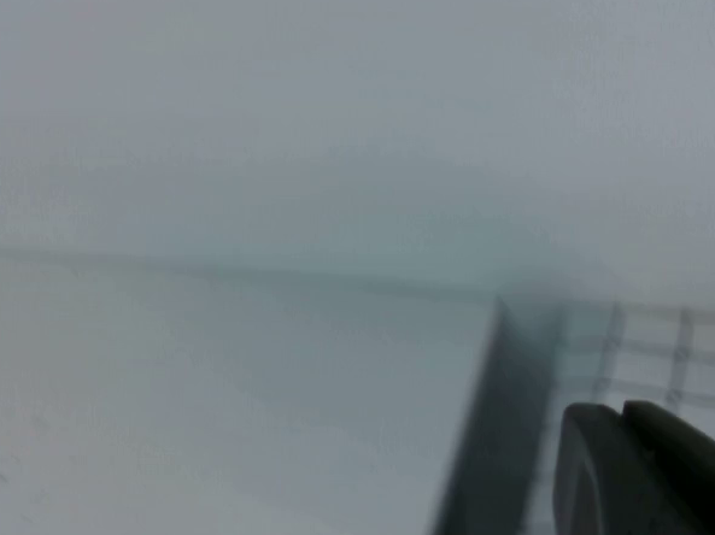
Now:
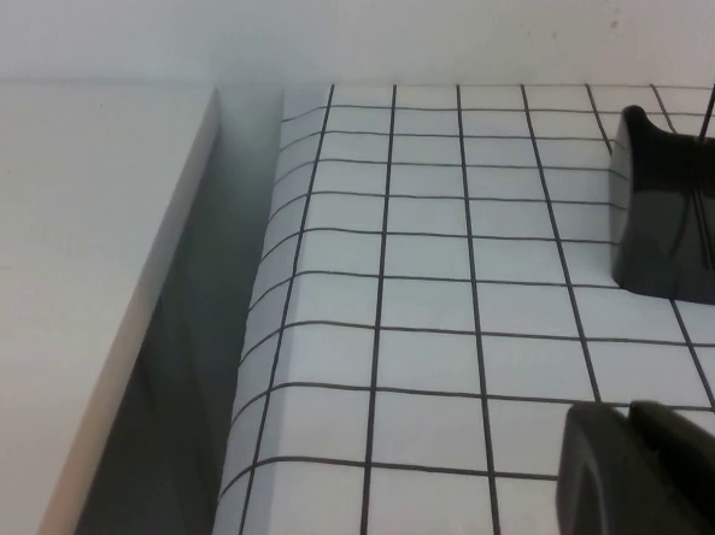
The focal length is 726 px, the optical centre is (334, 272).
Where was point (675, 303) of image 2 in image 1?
out of view
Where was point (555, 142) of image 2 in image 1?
out of view
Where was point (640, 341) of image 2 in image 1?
out of view
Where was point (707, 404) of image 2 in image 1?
out of view
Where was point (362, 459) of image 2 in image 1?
out of view
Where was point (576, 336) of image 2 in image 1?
out of view
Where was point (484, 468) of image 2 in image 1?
out of view
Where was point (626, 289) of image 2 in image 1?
out of view
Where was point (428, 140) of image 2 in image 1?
out of view
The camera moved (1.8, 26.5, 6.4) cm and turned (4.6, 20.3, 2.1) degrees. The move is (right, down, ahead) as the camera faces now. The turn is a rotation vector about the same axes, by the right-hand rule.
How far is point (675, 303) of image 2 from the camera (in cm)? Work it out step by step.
In image 1: out of view, so can't triangulate
Estimated depth ≈ 38.3 cm
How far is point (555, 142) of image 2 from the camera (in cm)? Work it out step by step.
In image 1: out of view, so can't triangulate
Estimated depth ≈ 50.3 cm
